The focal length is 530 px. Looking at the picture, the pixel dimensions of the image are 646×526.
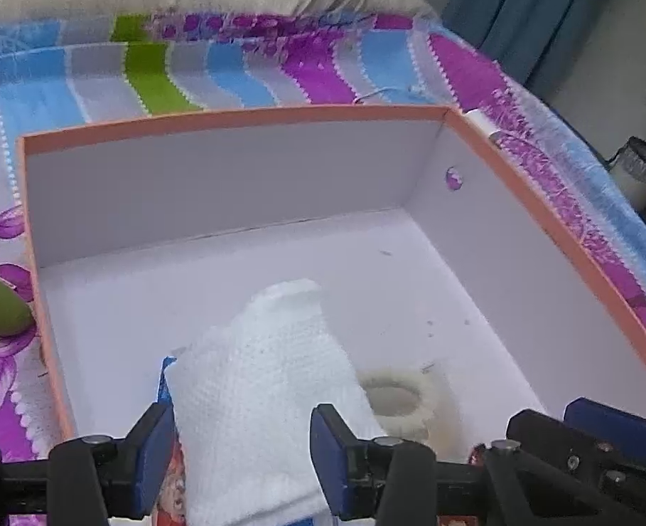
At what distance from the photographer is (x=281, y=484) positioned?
0.24m

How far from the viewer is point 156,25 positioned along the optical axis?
546 millimetres

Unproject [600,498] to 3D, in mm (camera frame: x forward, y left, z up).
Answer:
(77, -49, -39)

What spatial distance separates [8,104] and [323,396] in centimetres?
40.4

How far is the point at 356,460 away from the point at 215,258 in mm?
309

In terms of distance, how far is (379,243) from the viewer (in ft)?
1.52

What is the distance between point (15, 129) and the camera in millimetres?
416

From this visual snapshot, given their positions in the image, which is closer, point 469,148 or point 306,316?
point 306,316

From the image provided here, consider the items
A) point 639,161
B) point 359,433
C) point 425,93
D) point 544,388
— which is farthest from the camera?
point 639,161

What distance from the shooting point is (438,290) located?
0.45 meters

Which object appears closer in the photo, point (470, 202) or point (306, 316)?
point (306, 316)

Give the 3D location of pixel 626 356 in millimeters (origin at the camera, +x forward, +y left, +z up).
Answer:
(319, -210, -59)

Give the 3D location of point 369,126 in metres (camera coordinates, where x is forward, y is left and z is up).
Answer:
(0.403, -0.037, 0.105)

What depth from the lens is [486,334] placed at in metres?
0.43

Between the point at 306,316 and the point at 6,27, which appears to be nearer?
the point at 306,316

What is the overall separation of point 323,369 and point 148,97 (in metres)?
0.36

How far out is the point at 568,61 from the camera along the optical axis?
2.04m

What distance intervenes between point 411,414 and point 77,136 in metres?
0.25

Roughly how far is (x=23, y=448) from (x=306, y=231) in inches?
10.93

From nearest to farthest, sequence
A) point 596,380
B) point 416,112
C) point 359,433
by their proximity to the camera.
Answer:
point 359,433
point 596,380
point 416,112

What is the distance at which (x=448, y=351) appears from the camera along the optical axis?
40.7 cm

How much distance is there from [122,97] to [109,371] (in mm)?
299

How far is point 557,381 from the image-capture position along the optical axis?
378mm
